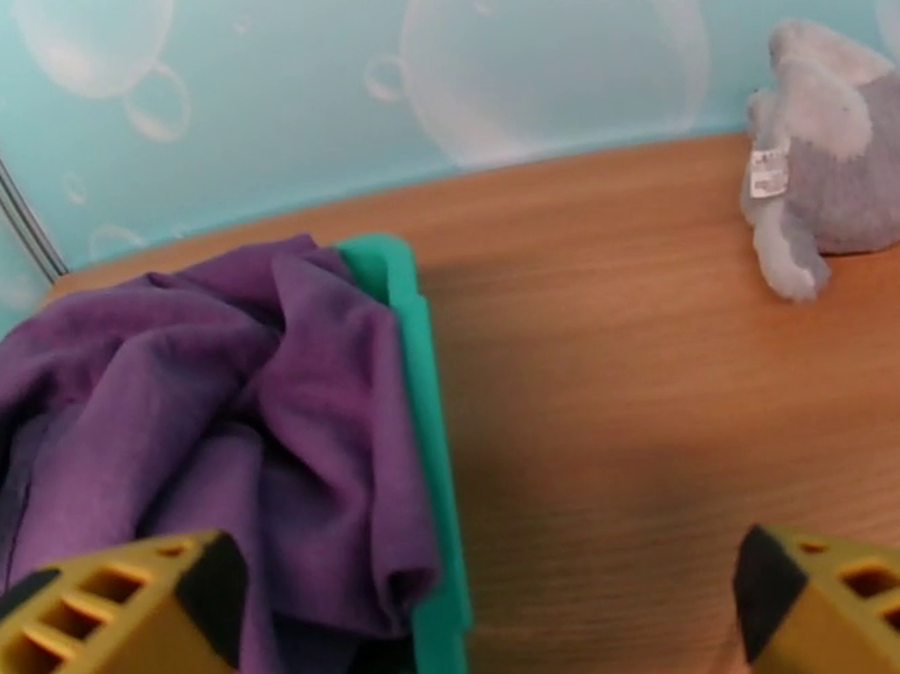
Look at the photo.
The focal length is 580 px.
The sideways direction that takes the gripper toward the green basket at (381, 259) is left.
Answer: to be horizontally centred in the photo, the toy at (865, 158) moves left.
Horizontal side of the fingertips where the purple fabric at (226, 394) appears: left
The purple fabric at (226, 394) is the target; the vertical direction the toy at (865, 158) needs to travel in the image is down.
